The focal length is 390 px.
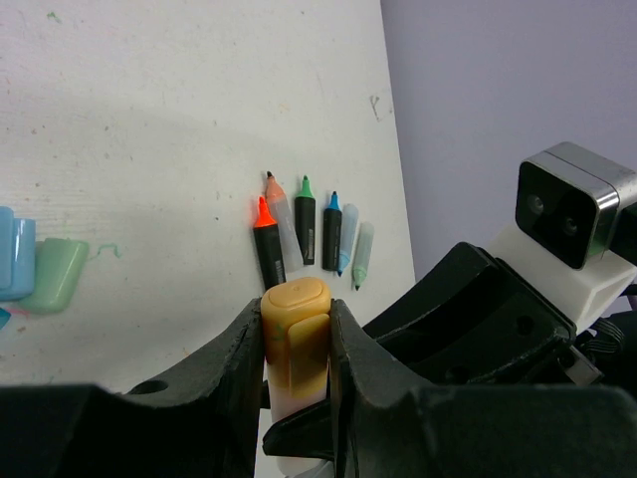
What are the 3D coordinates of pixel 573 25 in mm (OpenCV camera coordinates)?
(395, -343, 608)

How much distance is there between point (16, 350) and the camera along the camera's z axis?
20.3 centimetres

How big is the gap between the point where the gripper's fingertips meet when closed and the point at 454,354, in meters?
0.066

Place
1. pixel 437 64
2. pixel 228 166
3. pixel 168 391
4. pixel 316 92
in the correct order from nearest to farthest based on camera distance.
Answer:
pixel 168 391, pixel 228 166, pixel 316 92, pixel 437 64

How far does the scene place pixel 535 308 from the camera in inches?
6.09

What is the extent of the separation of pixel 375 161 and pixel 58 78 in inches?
18.04

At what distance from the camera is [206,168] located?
1.069 feet

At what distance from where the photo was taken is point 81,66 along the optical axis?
0.247 meters

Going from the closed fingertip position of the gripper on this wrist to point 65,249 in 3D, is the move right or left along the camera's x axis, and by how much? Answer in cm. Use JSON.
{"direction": "left", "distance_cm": 13.4}

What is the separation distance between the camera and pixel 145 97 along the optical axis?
28.4 centimetres

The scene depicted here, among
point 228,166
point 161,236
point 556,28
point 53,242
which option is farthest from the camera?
point 556,28

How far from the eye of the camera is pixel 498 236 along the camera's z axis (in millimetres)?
194

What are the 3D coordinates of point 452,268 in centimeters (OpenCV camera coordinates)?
(6.1, 1.3, 18.4)

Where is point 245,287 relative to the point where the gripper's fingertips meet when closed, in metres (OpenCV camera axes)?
(-0.063, 0.016, 0.202)

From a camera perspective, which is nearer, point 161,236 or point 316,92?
point 161,236

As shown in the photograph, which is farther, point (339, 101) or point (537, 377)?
point (339, 101)

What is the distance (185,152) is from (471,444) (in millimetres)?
317

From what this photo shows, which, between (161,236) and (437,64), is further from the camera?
(437,64)

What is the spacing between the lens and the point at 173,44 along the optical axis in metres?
0.310

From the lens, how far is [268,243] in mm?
362

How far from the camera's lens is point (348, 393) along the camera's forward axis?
65 millimetres

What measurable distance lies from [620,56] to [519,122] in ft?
0.520

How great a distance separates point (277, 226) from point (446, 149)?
0.468 meters

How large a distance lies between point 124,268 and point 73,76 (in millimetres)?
126

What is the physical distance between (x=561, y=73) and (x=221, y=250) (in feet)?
2.031

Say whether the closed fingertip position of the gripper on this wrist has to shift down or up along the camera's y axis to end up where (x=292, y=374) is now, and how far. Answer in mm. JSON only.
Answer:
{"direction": "down", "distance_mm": 22}

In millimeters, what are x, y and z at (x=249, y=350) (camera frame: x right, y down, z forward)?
(-19, 27, 95)
